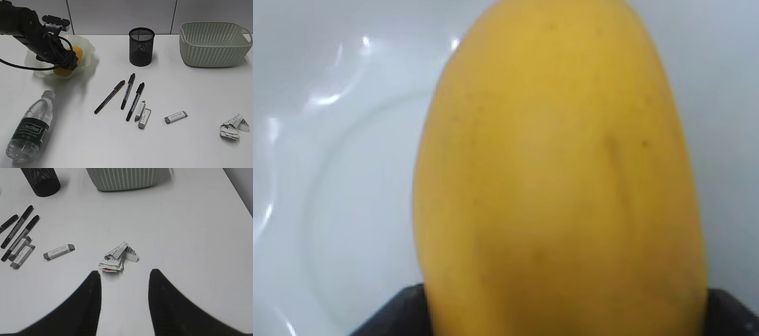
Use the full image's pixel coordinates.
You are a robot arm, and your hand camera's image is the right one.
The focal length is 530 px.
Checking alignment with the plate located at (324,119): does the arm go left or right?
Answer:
left
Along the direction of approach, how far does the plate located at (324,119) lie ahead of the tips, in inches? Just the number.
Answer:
2.7
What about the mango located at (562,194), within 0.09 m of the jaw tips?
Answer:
Yep
